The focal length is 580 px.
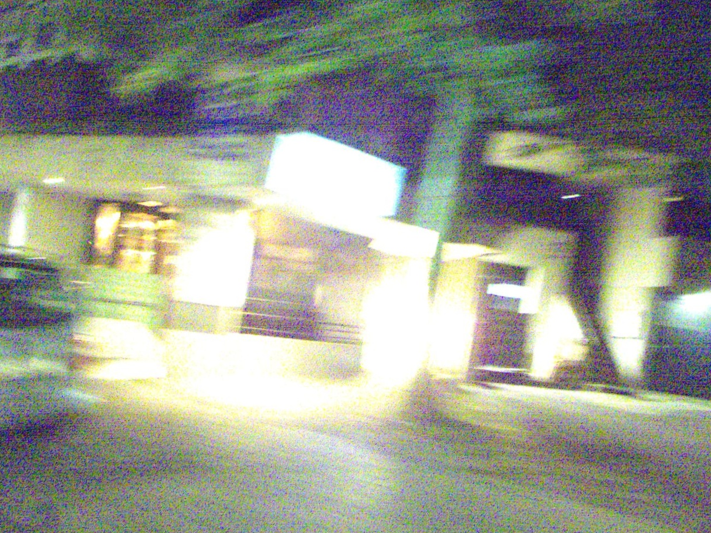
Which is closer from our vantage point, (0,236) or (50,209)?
(50,209)

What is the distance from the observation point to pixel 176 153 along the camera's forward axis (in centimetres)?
792

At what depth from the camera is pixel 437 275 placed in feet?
24.4

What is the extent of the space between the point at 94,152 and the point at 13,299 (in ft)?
14.9

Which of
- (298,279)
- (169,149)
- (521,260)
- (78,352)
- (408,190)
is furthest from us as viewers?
(521,260)

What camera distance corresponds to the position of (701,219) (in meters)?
19.4

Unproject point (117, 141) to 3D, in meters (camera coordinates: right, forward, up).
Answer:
(-3.49, 8.51, 1.74)

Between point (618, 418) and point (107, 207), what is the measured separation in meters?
11.1

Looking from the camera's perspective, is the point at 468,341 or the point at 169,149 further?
the point at 468,341

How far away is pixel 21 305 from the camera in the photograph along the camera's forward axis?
15.9 feet

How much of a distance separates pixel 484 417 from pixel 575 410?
10.2 feet

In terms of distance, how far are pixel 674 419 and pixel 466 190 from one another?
7.14 metres

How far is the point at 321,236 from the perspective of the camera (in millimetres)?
13800

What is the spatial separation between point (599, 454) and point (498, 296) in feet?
31.4

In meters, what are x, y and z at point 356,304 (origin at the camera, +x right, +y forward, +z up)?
(0.01, 13.00, -0.82)

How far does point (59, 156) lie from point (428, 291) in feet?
20.4

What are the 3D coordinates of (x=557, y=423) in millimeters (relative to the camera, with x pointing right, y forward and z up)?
(3250, 9322, -2452)

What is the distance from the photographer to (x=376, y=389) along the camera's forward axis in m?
9.54

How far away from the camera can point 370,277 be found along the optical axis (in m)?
12.9

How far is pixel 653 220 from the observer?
48.4 ft

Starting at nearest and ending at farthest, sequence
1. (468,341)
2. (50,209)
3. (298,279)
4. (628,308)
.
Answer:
(468,341), (50,209), (298,279), (628,308)

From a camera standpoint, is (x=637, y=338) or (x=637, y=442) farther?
(x=637, y=338)

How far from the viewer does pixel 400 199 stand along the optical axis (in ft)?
28.0
